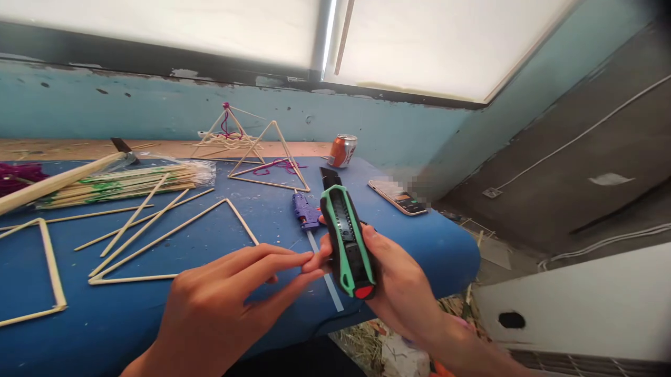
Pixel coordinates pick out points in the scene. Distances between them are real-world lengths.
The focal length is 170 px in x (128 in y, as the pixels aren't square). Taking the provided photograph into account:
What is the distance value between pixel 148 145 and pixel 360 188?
635mm

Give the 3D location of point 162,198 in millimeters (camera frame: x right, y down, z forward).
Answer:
(-314, 25, 274)

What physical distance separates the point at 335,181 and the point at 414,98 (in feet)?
2.70

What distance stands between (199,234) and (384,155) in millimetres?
975

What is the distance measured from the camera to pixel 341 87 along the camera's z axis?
0.60 m

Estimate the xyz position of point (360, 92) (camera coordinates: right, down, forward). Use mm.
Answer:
(92, -481, 643)

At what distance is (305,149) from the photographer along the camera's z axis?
23.62 inches

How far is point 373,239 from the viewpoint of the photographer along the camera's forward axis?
0.535ft

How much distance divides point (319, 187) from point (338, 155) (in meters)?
0.14

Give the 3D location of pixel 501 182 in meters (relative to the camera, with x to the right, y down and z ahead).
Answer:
(1.330, -0.068, 1.496)

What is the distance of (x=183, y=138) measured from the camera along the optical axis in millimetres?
518

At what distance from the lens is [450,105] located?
2.778ft

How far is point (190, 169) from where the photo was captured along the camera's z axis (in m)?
0.33

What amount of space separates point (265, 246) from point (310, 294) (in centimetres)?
12.7

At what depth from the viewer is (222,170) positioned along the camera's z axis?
0.39m

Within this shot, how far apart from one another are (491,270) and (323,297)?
161.0cm

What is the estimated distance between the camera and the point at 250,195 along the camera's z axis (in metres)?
0.33

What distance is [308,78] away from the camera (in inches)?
21.30
